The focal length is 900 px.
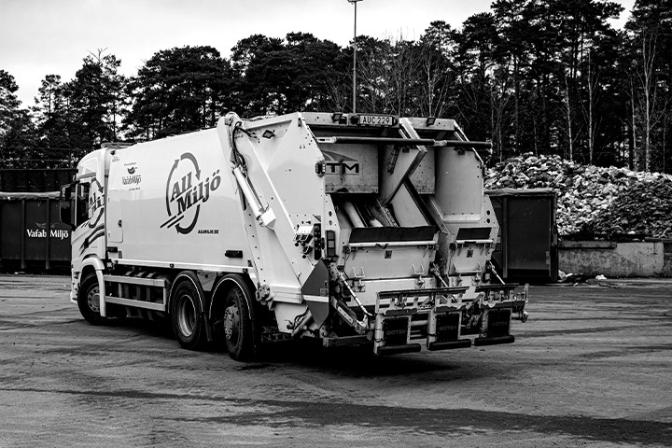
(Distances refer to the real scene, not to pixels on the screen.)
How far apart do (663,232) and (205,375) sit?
2761 cm

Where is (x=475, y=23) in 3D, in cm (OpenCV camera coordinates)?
(953, -1367, 6116)

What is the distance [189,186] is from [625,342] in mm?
6722

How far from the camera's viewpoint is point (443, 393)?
9.26 m

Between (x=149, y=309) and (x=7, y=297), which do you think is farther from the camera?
(x=7, y=297)

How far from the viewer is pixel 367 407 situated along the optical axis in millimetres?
8602

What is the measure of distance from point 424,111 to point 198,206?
129 feet

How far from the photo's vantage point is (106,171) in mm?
15055

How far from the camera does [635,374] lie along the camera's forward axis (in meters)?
10.3

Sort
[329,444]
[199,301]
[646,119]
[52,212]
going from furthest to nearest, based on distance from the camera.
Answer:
[646,119] → [52,212] → [199,301] → [329,444]

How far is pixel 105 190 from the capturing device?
15.0 meters

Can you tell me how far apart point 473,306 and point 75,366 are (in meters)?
5.01

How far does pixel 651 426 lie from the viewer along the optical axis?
302 inches

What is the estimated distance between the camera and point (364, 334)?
9.59 m

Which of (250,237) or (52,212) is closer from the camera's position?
(250,237)

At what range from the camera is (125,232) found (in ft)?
46.9

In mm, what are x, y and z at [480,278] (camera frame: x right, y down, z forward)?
(1798, 681, 11172)

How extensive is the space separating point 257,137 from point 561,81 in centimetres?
5380

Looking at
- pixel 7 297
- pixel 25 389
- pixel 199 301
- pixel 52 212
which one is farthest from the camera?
pixel 52 212

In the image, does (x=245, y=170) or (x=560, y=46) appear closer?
(x=245, y=170)

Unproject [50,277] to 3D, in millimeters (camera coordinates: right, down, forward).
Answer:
(-9206, 1733, 28922)

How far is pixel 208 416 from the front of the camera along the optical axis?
8.16m

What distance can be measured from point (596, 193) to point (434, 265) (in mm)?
31185
